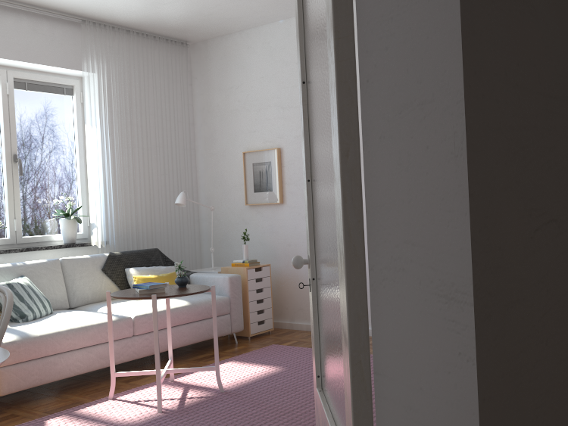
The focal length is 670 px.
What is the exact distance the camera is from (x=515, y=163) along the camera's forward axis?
666 millimetres

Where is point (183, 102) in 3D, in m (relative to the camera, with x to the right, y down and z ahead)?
(-1.01, -1.12, 6.79)

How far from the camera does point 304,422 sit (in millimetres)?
3547

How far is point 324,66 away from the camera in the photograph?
30.6 inches

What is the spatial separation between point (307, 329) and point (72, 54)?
3.23 metres

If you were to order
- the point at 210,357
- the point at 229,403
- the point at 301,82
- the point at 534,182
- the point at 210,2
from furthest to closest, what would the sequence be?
the point at 210,2, the point at 210,357, the point at 229,403, the point at 301,82, the point at 534,182

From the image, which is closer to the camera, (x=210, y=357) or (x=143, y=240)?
(x=210, y=357)

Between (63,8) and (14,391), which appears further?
(63,8)

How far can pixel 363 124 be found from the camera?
62cm

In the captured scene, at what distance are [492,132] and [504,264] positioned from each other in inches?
4.9

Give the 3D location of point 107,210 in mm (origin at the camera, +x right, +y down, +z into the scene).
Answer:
(-1570, -20, 5989)

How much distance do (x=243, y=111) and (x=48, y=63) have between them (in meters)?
1.87

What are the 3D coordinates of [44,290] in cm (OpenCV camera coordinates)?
(-182, 59, 508)

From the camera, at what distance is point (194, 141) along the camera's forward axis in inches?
276

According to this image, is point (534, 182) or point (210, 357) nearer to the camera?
point (534, 182)

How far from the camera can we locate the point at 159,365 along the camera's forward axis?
12.7 ft

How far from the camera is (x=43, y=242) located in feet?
19.1

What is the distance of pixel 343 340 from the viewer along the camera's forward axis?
66 cm

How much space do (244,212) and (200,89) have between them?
1.39 metres

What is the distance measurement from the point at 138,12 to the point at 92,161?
136 cm

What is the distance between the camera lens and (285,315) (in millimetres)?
6394

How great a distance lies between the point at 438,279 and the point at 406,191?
83 mm

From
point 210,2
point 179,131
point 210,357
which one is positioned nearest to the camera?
point 210,357
